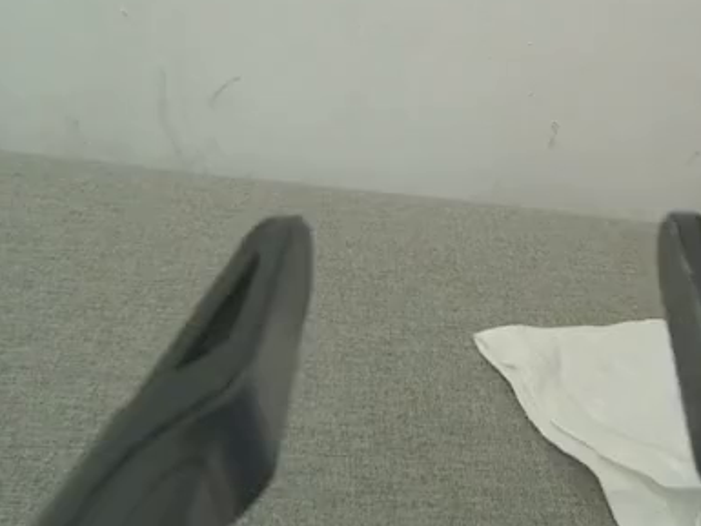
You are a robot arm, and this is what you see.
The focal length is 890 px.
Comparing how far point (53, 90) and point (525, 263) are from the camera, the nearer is point (525, 263).
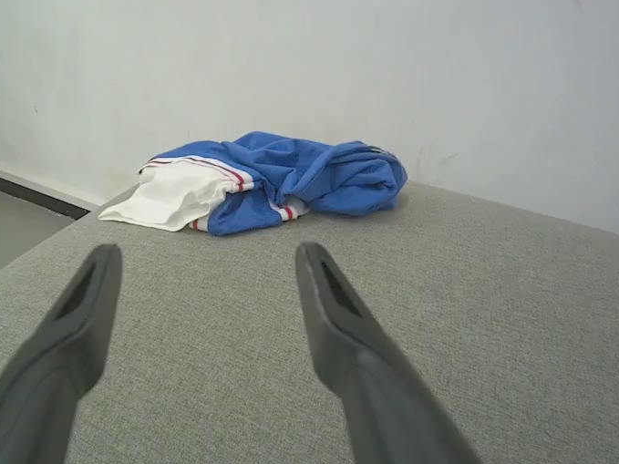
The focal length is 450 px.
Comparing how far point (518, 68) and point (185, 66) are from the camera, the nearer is point (518, 68).
